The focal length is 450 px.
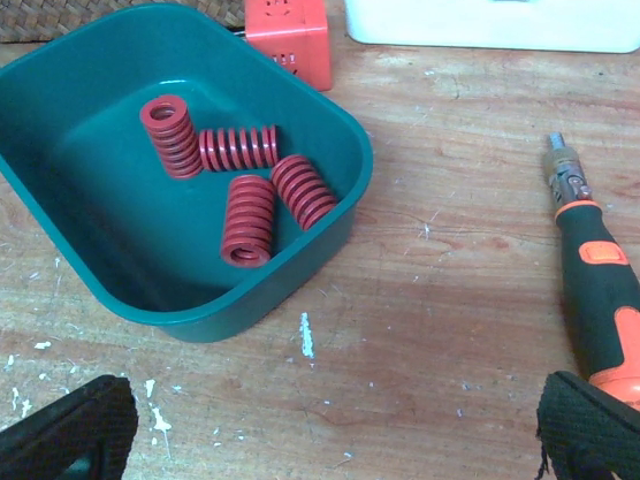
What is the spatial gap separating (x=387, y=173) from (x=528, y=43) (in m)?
0.182

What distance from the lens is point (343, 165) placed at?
277 mm

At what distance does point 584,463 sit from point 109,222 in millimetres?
299

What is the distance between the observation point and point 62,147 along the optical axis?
33.8cm

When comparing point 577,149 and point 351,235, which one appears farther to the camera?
point 577,149

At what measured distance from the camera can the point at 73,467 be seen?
84mm

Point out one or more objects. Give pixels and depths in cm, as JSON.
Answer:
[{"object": "screwdriver", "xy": [601, 301], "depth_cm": 22.3}, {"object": "teal tray", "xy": [71, 93], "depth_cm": 32.8}, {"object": "red cube", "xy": [288, 18], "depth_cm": 32.0}, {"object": "white box", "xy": [509, 1], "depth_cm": 33.8}]

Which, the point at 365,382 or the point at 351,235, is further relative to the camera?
the point at 351,235

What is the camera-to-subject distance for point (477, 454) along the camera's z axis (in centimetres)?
22.0

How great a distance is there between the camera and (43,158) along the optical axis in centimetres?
32.5

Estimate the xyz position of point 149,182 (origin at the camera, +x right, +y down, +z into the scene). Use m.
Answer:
(-0.122, -0.041, 0.321)

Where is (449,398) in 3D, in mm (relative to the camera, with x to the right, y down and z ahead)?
(69, 84, 235)

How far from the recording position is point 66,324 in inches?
10.66

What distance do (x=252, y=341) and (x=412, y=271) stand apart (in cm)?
10.5

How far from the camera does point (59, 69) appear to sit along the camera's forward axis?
0.315 m

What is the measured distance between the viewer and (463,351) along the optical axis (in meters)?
0.248

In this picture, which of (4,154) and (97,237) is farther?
(97,237)

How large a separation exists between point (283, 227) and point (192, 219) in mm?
62
